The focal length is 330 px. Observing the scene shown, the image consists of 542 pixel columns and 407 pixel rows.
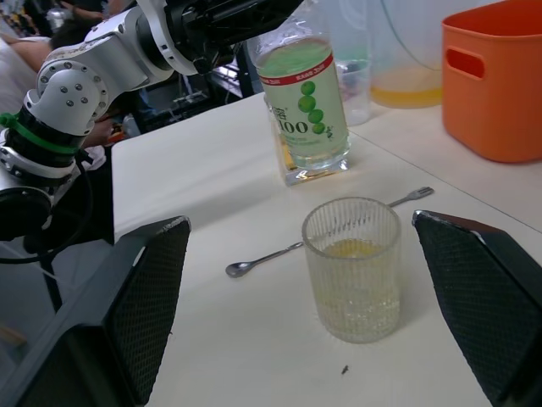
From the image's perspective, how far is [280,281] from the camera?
323mm

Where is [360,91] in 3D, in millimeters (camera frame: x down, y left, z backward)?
(-176, -146, -538)

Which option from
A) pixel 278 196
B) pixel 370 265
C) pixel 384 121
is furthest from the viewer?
pixel 384 121

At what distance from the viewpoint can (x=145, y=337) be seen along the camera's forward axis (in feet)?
0.22

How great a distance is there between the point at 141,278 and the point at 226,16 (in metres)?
0.23

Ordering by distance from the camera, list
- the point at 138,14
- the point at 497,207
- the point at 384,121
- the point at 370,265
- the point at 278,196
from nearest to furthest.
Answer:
1. the point at 370,265
2. the point at 138,14
3. the point at 497,207
4. the point at 278,196
5. the point at 384,121

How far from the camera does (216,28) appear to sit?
252mm

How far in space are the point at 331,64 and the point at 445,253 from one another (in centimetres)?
30.4

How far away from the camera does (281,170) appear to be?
464mm

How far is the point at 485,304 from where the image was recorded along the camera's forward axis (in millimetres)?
70

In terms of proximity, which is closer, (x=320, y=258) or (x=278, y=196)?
(x=320, y=258)

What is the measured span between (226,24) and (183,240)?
0.21 m

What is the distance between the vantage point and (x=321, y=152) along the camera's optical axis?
418mm

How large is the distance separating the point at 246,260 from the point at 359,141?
28.1cm

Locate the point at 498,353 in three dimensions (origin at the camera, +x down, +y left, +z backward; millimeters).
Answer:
(31, -46, -67)

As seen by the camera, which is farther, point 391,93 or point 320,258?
point 391,93

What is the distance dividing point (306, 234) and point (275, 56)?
0.622 ft

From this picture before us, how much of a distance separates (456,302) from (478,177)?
37.2 cm

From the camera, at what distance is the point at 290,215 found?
1.315 ft

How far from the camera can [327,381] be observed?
0.24m

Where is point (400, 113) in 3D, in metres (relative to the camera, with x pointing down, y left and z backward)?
(-0.151, -0.226, -0.571)

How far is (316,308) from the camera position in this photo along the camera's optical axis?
29.3 cm
